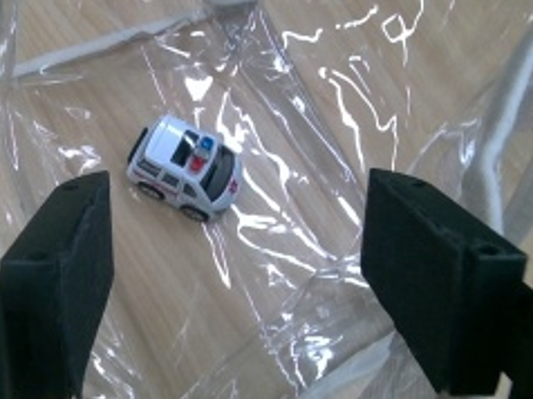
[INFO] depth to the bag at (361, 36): 13.9 in
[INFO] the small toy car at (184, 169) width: 2.4 in
